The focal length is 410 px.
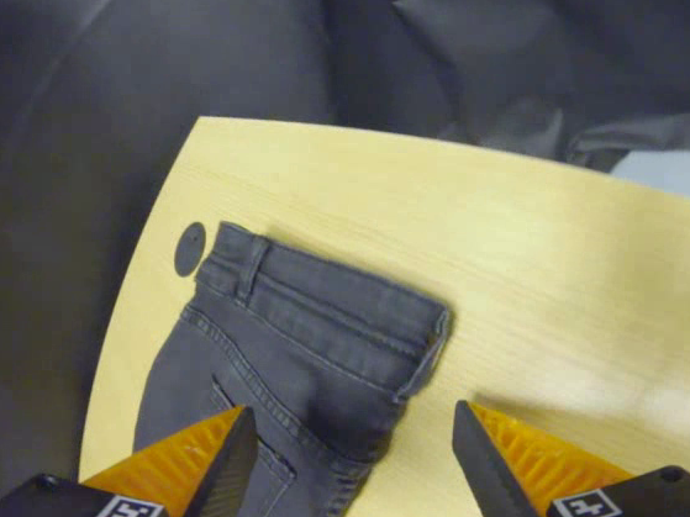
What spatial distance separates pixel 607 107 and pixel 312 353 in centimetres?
84.7

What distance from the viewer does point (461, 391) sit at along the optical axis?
6.03 inches

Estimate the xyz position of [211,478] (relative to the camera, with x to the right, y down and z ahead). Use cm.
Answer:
(-3.7, 6.9, 8.9)

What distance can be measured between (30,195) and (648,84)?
3.432 ft

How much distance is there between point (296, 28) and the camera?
460 mm

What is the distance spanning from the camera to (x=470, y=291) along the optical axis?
0.165 meters

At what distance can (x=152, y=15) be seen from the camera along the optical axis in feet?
1.160

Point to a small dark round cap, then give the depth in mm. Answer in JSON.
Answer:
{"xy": [189, 249], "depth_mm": 346}

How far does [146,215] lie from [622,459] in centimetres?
54.3

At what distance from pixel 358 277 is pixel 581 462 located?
0.451 feet

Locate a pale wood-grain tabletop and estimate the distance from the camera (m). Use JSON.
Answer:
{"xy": [607, 291], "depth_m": 0.127}

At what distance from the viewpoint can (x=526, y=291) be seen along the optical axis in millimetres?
149

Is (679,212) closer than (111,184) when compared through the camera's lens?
Yes

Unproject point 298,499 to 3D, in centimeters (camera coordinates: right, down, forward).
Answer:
(-2.5, 14.1, 16.9)

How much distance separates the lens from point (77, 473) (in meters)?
0.490

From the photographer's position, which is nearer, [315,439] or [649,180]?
[315,439]

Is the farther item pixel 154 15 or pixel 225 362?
pixel 154 15

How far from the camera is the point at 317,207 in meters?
0.247

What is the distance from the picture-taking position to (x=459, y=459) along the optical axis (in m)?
0.124
